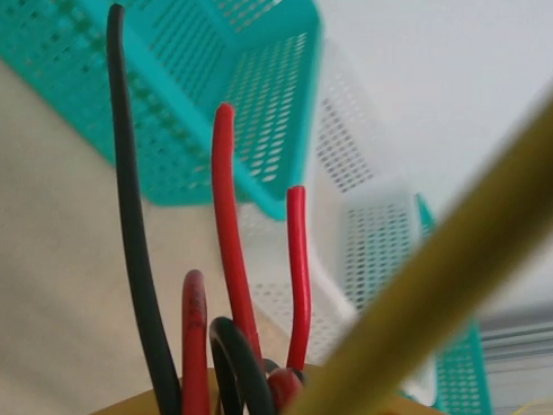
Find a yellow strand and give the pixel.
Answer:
(460, 250)

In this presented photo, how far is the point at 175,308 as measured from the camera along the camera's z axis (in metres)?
0.315

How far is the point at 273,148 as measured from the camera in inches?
13.64

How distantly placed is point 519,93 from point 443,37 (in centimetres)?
13.7

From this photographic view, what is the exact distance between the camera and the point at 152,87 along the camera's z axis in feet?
0.691

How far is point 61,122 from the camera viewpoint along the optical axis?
28.2cm

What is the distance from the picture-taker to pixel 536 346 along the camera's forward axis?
0.882 meters

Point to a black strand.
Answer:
[127,183]

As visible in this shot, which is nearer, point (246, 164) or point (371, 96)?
point (246, 164)

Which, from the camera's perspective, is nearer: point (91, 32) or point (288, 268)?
point (91, 32)

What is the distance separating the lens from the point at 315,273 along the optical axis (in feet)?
0.962

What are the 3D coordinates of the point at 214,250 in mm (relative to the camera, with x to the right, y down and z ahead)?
(-54, 38, 377)

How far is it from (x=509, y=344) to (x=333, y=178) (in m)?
0.578

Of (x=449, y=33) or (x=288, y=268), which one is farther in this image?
(x=449, y=33)

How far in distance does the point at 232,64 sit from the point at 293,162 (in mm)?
231

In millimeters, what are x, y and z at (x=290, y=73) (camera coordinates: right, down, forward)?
(12, -129, 432)

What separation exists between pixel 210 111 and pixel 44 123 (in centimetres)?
18.3

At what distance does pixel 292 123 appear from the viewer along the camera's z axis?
14.21 inches

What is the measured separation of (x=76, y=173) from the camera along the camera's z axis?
0.280 metres
